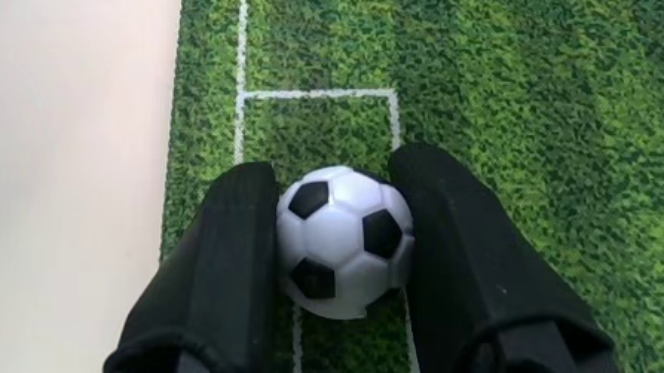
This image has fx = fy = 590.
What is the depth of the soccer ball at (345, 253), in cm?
8.5
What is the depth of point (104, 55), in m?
0.121
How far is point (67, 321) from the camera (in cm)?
10.0
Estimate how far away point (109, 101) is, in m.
0.116
